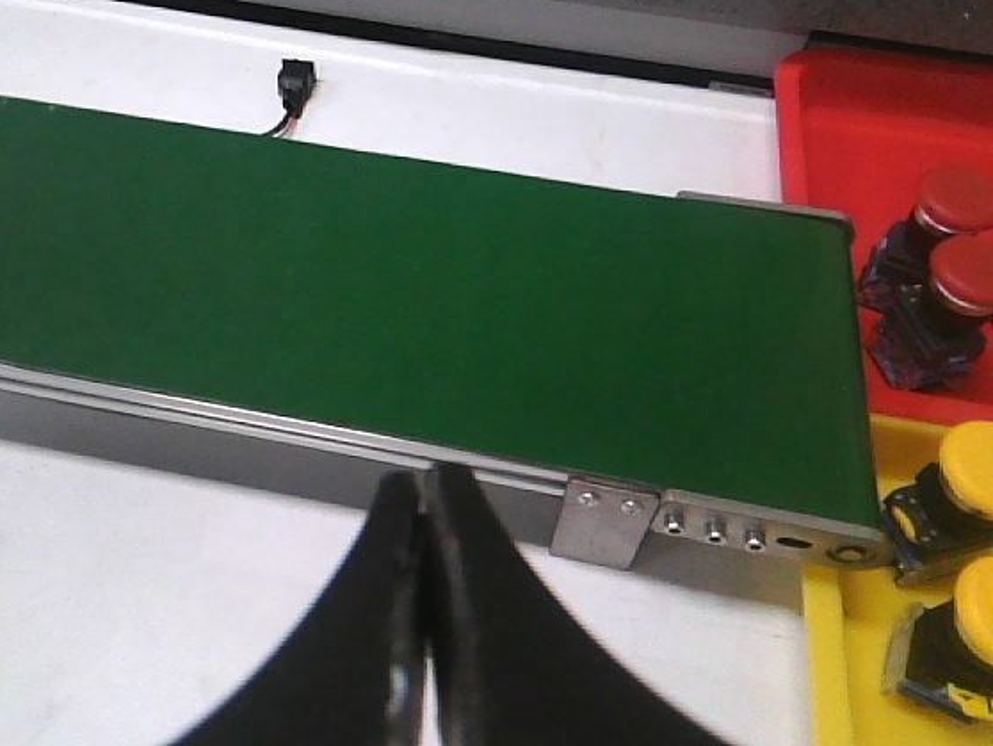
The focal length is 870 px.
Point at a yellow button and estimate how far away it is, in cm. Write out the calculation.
Pixel: (963, 470)
Edge pixels: (966, 422), (966, 508)
Apparent span = 508 - 422 = 86 px
Real span ≈ 3.1 cm
Depth = focal length · real span / apparent span = 870 · 3.1 / 86 = 31.4 cm
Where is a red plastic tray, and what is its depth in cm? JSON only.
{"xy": [869, 118], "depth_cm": 52.6}
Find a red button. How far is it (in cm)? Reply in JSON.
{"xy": [954, 194], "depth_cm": 38.9}
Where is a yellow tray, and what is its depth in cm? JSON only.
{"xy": [853, 608], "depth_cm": 35.3}
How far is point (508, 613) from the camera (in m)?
0.078
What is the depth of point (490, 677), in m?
0.069
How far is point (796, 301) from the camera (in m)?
0.364
